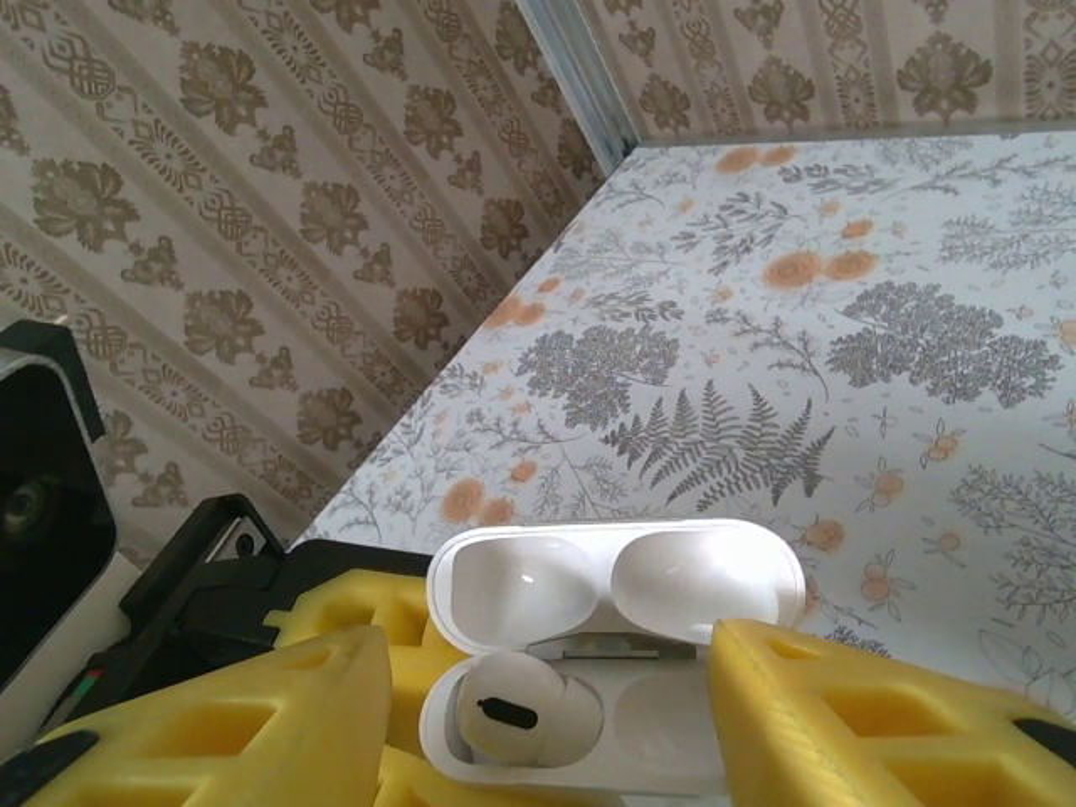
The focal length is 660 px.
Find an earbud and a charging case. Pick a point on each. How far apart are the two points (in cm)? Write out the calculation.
Earbud: at (522, 713), depth ≈ 9.3 cm
Charging case: at (632, 596), depth ≈ 10.3 cm
Difference across the image ≈ 2.2 cm
Depth difference = 10.3 - 9.3 = 1.0 cm
Straight-line distance = √(difference across the image² + depth difference²) = √(2.2² + 1.0²) = 2.4 cm
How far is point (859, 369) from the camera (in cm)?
40.7
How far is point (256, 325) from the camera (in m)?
0.594
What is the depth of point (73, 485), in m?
0.096
